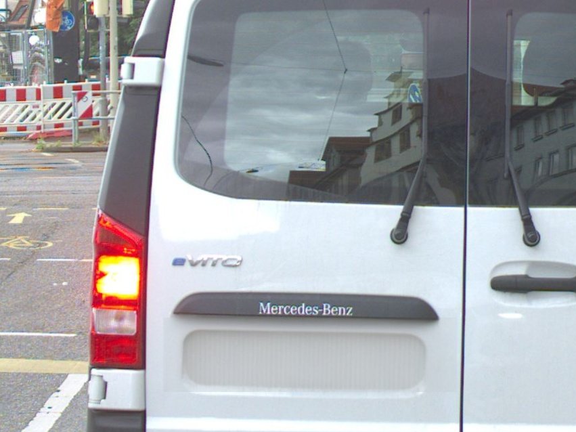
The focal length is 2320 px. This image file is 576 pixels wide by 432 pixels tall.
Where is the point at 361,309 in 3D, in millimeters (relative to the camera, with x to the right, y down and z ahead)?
(164, 206, 5145)

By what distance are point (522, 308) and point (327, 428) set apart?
20.0 inches

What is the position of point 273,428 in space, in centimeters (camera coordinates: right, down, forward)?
(-3, 47, 516)

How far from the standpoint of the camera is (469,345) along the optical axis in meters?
5.16

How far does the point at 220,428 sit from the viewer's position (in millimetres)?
5186

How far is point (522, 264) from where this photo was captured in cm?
514

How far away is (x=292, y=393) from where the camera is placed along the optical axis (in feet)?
17.1

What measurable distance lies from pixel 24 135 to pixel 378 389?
3374cm

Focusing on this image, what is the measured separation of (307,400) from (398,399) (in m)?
0.20

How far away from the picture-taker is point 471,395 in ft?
16.9

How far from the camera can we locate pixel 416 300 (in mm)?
5144

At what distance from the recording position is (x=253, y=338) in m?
5.16

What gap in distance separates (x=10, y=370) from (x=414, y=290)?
8.06 meters

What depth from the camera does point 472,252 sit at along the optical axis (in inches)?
203

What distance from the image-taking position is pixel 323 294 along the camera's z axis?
16.9ft

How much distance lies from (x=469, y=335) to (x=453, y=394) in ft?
0.45

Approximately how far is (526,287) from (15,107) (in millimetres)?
42413

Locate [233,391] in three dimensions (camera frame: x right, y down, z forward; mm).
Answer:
(-121, 386, 5166)
